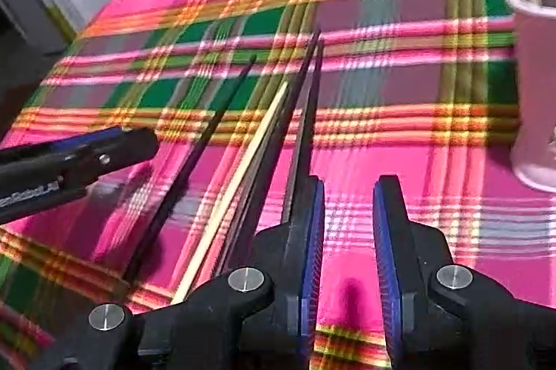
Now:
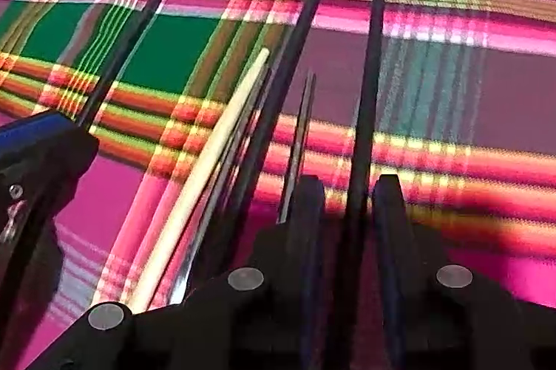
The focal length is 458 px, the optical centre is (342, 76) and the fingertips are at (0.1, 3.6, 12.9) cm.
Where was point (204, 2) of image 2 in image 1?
[251, 67]
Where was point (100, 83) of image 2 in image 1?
[195, 113]
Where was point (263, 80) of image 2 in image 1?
[285, 98]
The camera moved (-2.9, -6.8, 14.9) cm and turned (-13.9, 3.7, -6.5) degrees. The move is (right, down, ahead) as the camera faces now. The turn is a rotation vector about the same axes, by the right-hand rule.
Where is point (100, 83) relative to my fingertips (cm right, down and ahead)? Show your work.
Same point in image 1: (195, 113)
Lens distortion: large, but it has little effect on this depth
Without the rotation = (195, 113) rotated by (13.9, -3.7, 6.5) degrees = (162, -19)
Disparity in y = -19 - 83 = -102 px
Pixels from centre = -19 - 76 = -95 px
Depth = (focal length × move down - pixels from centre × move ahead) / disparity = (458 × (-6.8) - (-95) × 14.9) / (-102) = (-3114.4 - (-1415.5)) / (-102) = -1698.9 / (-102) = 16.7 cm
Right of the camera ≈ -9.8 cm
Down from the camera ≈ 0.3 cm
From the fingertips = (right, down, depth) - fingertips = (-9.8, 0.3, 16.7) - (0.1, 3.6, 12.9) = (-9.9, -3.3, 3.8) cm
Between the fingers? no
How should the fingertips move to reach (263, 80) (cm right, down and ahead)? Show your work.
Same point in image 1: (285, 98)
Lens distortion: small
Without the rotation = (285, 98) rotated by (13.9, -3.7, 6.5) degrees = (257, -23)
Disparity in y = -23 - 80 = -103 px
Pixels from centre = -23 - 76 = -99 px
Depth = (focal length × move down - pixels from centre × move ahead) / disparity = (458 × (-6.8) - (-99) × 14.9) / (-103) = (-3114.4 - (-1475.1)) / (-103) = -1639.3 / (-103) = 15.9 cm
Right of the camera = (x - centre x) × depth / focal length = (263 - 342) × 15.9 / 458 = -2.7 cm
Down from the camera = (y - centre y) × depth / focal length = (80 - 76) × 15.9 / 458 = 0.1 cm
From the fingertips = (right, down, depth) - fingertips = (-2.7, 0.1, 15.9) - (0.1, 3.6, 12.9) = (-2.8, -3.5, 3.0) cm
Between the fingers? no
